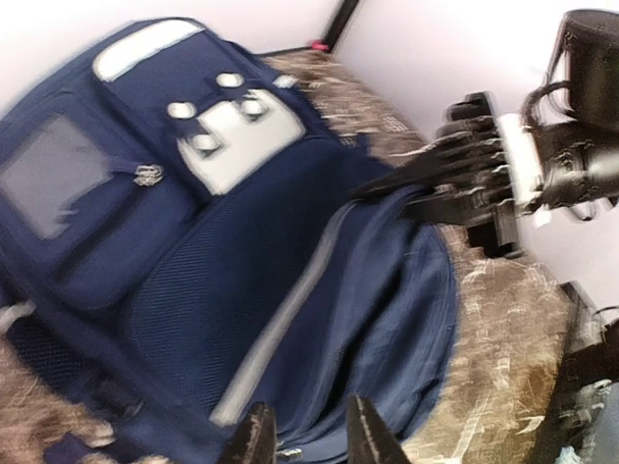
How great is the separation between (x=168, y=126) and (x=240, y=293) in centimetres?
14.2

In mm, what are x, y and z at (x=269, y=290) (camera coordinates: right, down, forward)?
(-27, 39, 232)

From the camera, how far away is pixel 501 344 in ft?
1.338

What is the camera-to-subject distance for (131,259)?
210 millimetres

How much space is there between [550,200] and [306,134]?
21.0 cm

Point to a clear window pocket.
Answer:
[46, 177]

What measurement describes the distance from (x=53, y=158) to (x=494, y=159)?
301mm

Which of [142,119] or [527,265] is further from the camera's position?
[527,265]

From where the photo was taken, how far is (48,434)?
186 mm

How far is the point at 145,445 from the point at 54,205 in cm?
18.2

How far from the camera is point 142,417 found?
0.190m

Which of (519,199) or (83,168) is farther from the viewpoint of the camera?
(83,168)

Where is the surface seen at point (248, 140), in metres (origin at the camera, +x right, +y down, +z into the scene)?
(-0.051, -0.076, 0.282)

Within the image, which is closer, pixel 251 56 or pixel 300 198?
pixel 300 198

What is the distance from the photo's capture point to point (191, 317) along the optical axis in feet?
0.684

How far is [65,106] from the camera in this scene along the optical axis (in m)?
0.230

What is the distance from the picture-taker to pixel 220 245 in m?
0.240

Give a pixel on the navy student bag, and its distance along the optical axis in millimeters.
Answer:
(189, 289), 216 millimeters

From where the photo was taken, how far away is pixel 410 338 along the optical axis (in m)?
0.232

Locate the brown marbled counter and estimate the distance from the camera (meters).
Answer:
[497, 330], 0.417 meters
